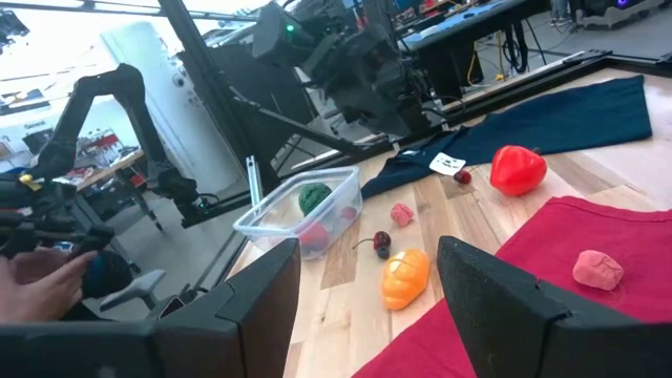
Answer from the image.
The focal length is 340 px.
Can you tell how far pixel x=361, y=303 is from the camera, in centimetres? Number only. 36.5
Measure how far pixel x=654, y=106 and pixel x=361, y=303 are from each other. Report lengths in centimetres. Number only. 47.1
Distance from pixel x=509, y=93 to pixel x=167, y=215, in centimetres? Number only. 430.6
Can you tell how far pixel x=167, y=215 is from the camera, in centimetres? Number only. 420.5
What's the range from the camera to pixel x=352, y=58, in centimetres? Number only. 39.7
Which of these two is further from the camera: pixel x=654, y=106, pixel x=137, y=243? pixel x=137, y=243
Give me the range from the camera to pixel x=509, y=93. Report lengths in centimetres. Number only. 69.3
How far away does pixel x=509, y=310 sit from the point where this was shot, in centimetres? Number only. 6.9
